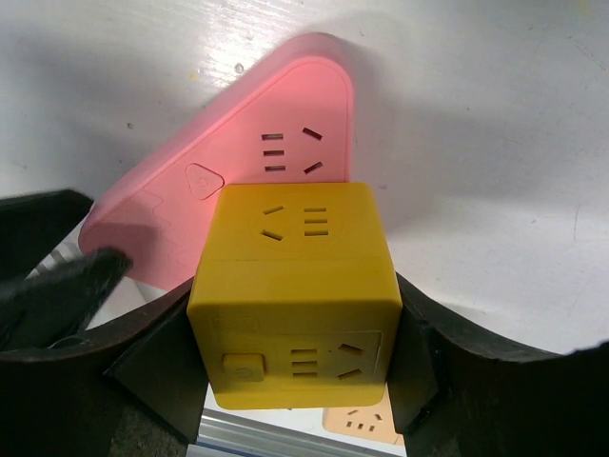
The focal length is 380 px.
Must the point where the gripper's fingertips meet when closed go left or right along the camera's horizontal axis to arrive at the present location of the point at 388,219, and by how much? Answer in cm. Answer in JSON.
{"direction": "right", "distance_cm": 4.3}

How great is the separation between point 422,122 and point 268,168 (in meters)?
0.067

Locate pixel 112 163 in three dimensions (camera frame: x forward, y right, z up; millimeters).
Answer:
(189, -102, 32)

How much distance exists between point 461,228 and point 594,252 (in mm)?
66

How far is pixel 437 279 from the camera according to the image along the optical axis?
20.7cm

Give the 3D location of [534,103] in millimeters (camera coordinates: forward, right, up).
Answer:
(143, 85, 48)

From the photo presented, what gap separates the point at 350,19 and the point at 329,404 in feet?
0.445

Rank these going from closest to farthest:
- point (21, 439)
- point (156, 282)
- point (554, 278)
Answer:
point (21, 439) → point (156, 282) → point (554, 278)

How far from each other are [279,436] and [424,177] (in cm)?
31.1

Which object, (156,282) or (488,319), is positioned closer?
(156,282)

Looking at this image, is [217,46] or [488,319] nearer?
[217,46]

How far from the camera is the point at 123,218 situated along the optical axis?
0.492 feet

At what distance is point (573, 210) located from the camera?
0.553 feet

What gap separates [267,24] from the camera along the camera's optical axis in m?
0.139

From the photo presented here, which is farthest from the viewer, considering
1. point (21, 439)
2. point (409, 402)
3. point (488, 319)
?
point (488, 319)

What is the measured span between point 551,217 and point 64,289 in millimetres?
203

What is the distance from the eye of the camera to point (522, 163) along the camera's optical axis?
15.8 cm

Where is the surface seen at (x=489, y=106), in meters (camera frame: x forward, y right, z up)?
(0.146, 0.070, 0.047)

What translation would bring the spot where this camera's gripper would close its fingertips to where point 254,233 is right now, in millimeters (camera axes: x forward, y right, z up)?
(-32, -13, 16)

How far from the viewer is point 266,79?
0.119m

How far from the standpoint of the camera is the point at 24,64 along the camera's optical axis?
16.3 cm

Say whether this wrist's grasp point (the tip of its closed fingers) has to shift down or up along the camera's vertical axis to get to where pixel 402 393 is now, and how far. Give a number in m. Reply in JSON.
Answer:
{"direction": "down", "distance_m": 0.026}

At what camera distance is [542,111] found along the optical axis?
14.4 centimetres

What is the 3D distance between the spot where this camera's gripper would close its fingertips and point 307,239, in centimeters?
3.7

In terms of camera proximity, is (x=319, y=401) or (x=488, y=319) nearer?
(x=319, y=401)

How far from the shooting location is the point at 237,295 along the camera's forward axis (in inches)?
3.90

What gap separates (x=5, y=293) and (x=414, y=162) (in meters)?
0.158
